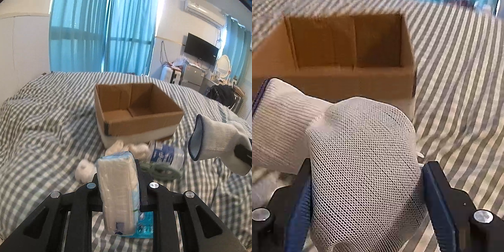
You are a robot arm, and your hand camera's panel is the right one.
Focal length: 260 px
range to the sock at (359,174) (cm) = 10.4
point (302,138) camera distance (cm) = 13.3
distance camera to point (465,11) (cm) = 62.1
